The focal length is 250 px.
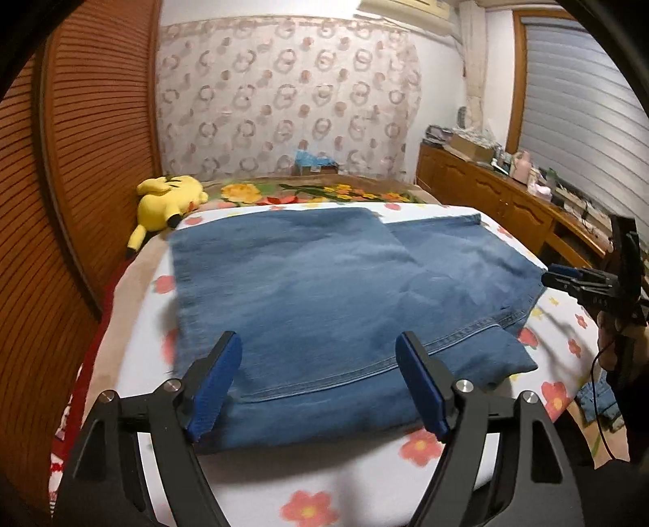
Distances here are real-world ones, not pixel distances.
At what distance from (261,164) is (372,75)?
1157 mm

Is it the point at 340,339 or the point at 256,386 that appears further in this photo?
the point at 340,339

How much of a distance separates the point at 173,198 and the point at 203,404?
2.826 feet

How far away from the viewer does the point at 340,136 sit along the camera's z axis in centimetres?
179.2

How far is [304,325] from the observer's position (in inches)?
6.82

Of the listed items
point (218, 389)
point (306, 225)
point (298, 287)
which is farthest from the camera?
point (306, 225)

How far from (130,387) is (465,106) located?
2531mm

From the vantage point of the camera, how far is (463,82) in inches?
59.64

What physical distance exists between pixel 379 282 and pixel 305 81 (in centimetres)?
191.0

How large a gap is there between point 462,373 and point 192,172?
6.707 feet

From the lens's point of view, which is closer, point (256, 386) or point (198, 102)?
point (256, 386)

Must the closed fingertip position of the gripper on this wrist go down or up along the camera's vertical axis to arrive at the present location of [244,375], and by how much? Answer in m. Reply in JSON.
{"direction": "down", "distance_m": 0.027}

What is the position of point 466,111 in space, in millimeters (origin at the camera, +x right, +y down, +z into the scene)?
(1241, -1361, 1516)

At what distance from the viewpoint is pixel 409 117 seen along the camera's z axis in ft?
5.616

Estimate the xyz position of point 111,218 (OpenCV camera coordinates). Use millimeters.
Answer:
(-642, -168, 569)

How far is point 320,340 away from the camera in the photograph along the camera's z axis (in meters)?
0.163

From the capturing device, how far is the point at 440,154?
5.562 feet

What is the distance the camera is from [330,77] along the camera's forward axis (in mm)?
1477

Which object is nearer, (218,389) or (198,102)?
(218,389)

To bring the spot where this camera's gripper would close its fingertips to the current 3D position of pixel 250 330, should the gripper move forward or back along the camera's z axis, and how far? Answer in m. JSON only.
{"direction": "forward", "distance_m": 0.036}

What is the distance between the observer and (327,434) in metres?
0.114

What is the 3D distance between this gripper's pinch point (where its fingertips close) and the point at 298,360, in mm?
30

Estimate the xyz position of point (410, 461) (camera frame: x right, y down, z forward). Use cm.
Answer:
(5.9, 12.2, 12.1)

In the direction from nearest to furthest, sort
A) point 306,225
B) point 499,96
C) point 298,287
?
point 298,287, point 306,225, point 499,96

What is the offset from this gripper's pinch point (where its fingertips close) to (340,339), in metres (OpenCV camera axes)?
(0.015, 0.010, 0.034)

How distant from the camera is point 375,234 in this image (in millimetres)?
275

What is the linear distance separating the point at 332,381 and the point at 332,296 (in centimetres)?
7.6
